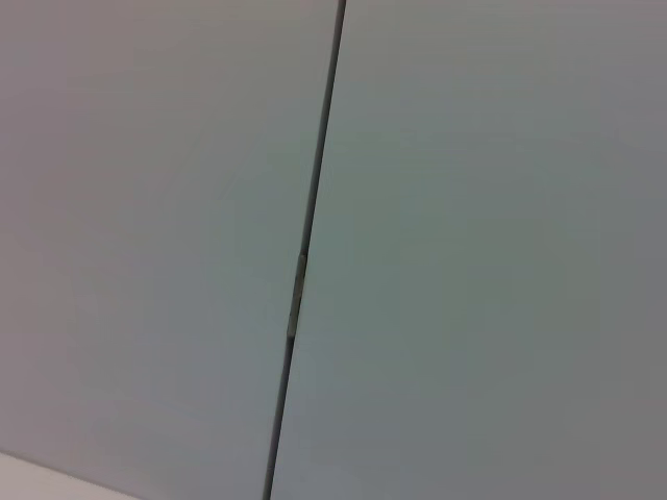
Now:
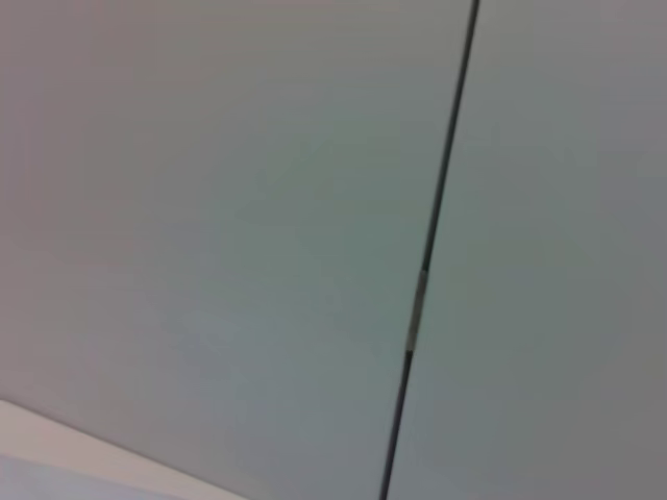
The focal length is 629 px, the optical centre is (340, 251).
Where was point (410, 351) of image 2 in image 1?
[291, 336]
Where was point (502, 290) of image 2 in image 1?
[378, 272]
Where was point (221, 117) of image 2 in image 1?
[90, 98]
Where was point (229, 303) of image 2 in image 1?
[107, 295]
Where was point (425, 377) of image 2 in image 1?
[307, 362]
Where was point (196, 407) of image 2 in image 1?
[76, 405]
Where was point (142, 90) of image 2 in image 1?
[6, 70]
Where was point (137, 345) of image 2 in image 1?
[10, 342]
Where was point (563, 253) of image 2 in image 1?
[433, 234]
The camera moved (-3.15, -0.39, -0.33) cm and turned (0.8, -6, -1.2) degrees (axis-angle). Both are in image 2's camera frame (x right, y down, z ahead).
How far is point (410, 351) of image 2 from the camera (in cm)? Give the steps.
In image 1: (291, 336)
Lens distortion: small
Without the rotation = (291, 336) rotated by (-0.8, 6, 1.2) degrees = (355, 344)
Parallax in x = 355 - 410 = -55 px
Pixels from centre = 355 - 340 = 15 px
Depth = (focal length * move right - pixels from centre * move ahead) / parallax = (629 * (-3.15) - 15 * (-0.33)) / (-55) = (-1981.35 - (-4.95)) / (-55) = -1976.4 / (-55) = 35.9 cm
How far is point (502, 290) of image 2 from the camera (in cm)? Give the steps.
In image 1: (378, 272)
Lens distortion: small
Without the rotation = (378, 272) rotated by (-0.8, 6, 1.2) degrees = (444, 283)
Parallax in x = 444 - 502 = -58 px
Pixels from centre = 444 - 340 = 104 px
Depth = (focal length * move right - pixels from centre * move ahead) / parallax = (629 * (-3.15) - 104 * (-0.33)) / (-58) = (-1981.35 - (-34.32)) / (-58) = -1947.03 / (-58) = 33.6 cm
